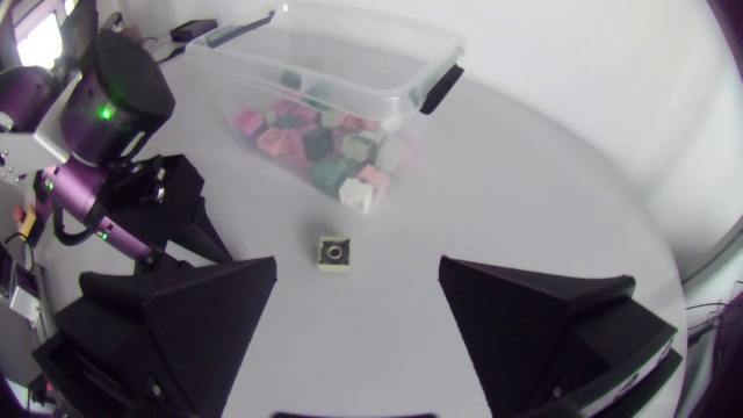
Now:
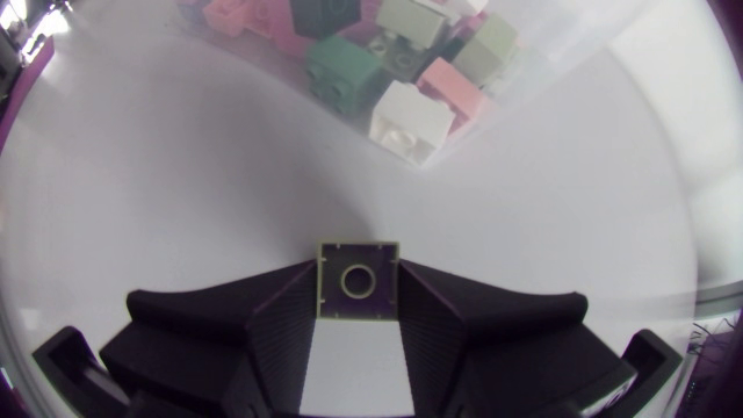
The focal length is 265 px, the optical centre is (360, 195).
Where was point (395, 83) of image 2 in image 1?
[347, 179]
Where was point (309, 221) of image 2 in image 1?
[316, 237]
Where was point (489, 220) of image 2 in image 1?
[401, 234]
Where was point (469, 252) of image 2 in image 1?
[390, 249]
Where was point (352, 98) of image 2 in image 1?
[332, 186]
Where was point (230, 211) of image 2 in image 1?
[281, 235]
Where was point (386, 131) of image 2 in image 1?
[346, 199]
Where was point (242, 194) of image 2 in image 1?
[286, 228]
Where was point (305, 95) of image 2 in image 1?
[313, 186]
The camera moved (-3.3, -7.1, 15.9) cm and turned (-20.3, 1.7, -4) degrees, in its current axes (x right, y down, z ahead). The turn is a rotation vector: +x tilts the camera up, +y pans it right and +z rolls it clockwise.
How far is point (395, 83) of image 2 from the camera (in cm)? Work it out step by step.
Match in image 1: (347, 179)
Lens distortion: too large to triangulate
Depth by eye: about 10.8 cm
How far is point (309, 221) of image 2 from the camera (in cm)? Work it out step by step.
Match in image 1: (316, 237)
Lens distortion: small
With the camera's turn undone = (316, 237) rotated by (20.3, -1.7, 4) degrees = (308, 139)
Shift in y = 139 - 221 = -82 px
Pixels from centre = 139 - 195 = -56 px
Depth = (focal length * move down - pixels from centre * move ahead) / shift = (265 * (-7.1) - (-56) * 15.9) / (-82) = (-1881.5 - (-890.4)) / (-82) = -991.1 / (-82) = 12.1 cm
